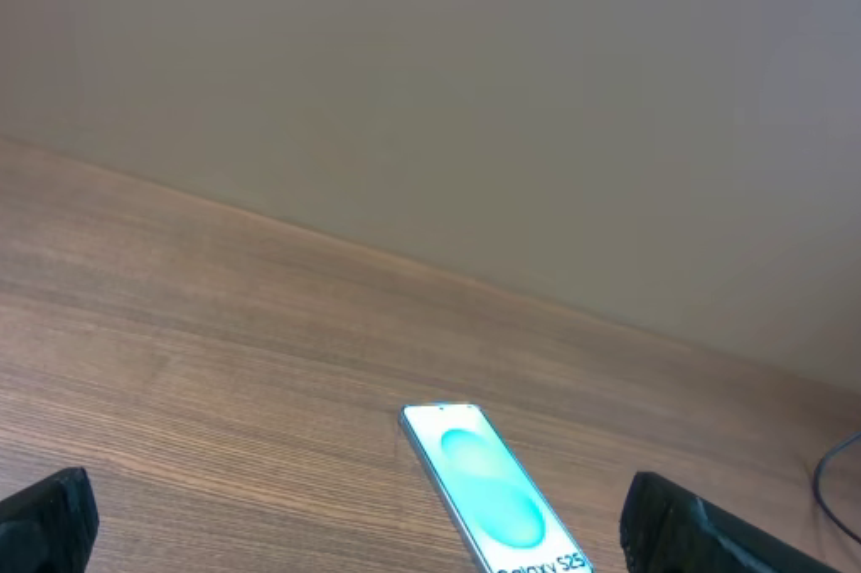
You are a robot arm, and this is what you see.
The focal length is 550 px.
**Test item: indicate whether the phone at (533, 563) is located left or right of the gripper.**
Right.

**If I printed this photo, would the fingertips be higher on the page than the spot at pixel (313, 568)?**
Yes.

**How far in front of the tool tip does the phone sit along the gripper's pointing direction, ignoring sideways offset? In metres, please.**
About 0.143 m.

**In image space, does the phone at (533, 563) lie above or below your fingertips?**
Below.

